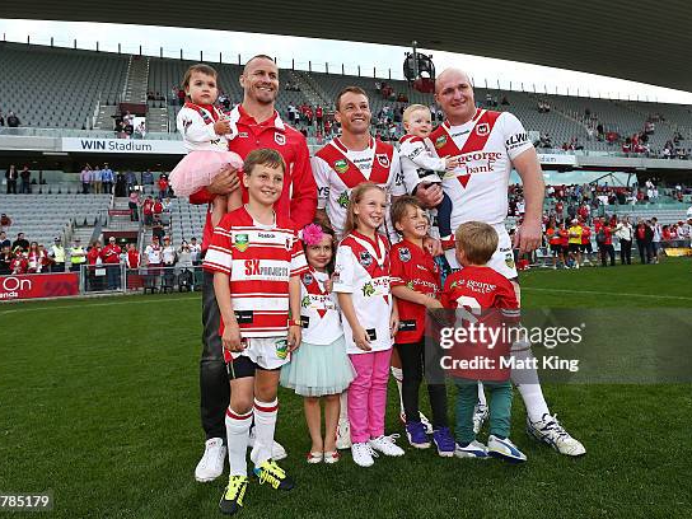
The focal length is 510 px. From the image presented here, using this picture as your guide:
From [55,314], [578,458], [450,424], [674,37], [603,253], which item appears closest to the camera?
[578,458]

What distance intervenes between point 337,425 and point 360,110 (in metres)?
2.02

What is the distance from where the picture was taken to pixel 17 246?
1728 centimetres

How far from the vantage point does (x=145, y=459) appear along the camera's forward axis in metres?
3.13

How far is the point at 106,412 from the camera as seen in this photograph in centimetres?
414

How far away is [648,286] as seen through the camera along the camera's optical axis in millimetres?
10593

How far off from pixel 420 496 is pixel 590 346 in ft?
4.61

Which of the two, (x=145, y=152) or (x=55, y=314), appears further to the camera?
(x=145, y=152)

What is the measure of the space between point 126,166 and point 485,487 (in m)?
29.7

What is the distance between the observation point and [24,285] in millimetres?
15177

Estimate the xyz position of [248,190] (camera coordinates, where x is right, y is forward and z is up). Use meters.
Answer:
(-0.56, 2.94, 0.40)

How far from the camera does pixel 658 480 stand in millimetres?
2487

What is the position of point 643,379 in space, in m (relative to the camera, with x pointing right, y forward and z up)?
(2.50, 4.28, -1.01)

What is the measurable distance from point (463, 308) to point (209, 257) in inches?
56.4

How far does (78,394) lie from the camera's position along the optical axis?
4736 mm

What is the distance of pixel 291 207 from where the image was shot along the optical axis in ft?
11.0

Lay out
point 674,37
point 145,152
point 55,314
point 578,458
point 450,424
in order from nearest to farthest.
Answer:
point 578,458, point 450,424, point 55,314, point 145,152, point 674,37

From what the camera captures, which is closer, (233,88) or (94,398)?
(94,398)

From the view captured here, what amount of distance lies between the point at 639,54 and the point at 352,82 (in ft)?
70.6

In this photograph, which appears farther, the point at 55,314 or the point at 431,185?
the point at 55,314

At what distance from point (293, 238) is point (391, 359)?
45.5 inches

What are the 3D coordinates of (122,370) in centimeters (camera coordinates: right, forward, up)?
(-244, 566, -122)

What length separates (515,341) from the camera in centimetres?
300
